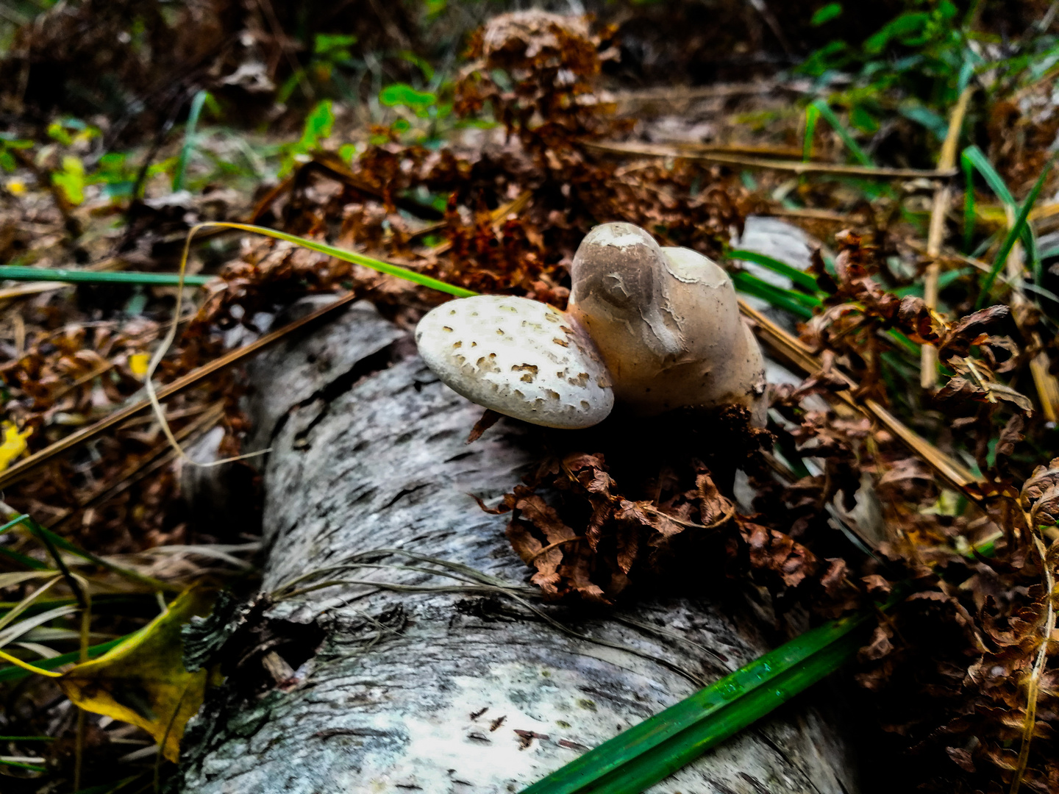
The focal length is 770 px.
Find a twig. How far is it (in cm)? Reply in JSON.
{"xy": [762, 163], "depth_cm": 40.6}
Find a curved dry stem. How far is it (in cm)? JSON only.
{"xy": [159, 359], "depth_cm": 29.8}
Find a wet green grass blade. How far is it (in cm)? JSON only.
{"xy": [343, 255], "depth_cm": 27.4}
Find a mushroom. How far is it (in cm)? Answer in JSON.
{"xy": [603, 338], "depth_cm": 22.2}
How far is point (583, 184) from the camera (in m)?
0.34
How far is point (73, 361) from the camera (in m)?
0.34
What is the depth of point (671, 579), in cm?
21.7
